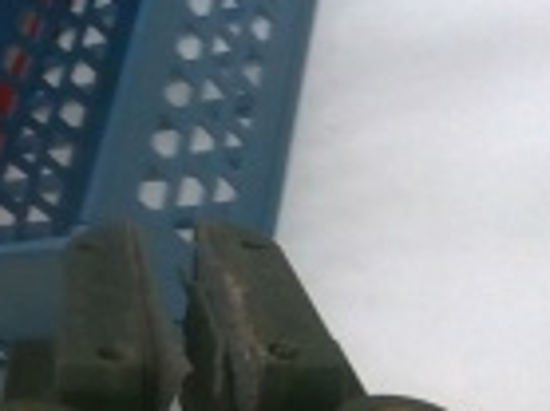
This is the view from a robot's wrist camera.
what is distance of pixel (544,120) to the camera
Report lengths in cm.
28.0
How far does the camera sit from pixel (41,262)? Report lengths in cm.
22.8
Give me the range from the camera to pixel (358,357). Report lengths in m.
0.267
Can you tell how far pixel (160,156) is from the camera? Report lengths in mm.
249
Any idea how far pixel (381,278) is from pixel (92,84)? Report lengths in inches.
6.0
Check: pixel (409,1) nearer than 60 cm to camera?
Yes.
